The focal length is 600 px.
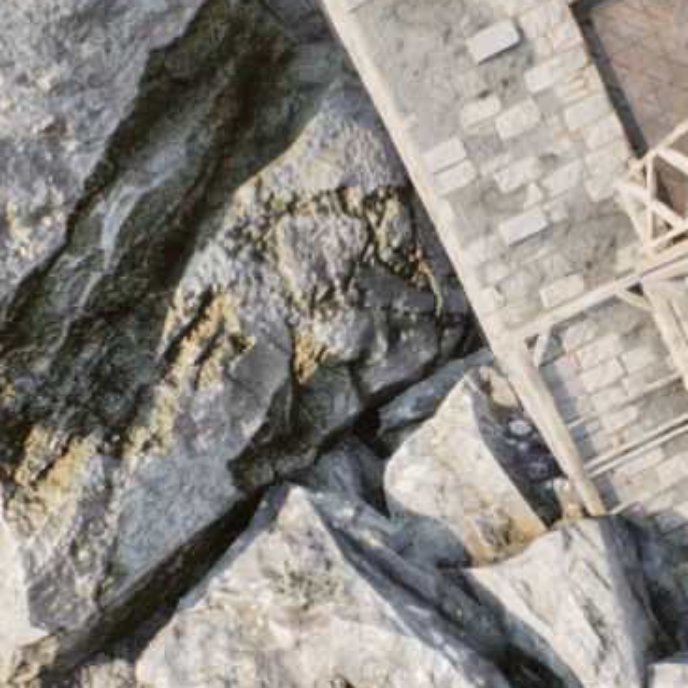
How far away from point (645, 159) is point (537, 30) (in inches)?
128

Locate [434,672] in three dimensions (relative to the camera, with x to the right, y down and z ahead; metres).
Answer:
(1.18, 4.30, 7.23)

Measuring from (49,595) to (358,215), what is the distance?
7.63 m

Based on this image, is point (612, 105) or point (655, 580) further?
point (612, 105)

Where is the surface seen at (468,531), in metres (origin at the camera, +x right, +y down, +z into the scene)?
(2.04, 3.08, 9.26)

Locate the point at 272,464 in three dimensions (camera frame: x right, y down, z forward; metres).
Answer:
(-1.15, 2.07, 10.12)

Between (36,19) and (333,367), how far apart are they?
22.5ft

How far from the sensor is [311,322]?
1053 centimetres

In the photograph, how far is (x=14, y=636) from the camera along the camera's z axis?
943 cm

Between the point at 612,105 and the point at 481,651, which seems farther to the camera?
the point at 612,105

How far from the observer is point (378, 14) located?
971cm

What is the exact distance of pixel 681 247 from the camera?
7.21 m

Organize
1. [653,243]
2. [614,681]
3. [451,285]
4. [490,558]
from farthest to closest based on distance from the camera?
[451,285] > [490,558] > [653,243] > [614,681]

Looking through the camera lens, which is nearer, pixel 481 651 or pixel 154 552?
pixel 481 651

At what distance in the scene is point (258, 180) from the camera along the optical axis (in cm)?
1088

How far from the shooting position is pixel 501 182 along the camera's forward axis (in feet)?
30.7

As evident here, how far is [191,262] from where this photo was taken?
1042 centimetres

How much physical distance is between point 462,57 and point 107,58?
5574mm

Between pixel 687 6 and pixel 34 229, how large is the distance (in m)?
10.4

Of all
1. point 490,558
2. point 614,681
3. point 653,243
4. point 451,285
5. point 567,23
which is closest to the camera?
point 614,681

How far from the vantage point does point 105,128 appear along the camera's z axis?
10.5 metres

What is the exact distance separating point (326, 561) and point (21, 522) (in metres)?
4.39

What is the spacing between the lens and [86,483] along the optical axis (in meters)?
9.27
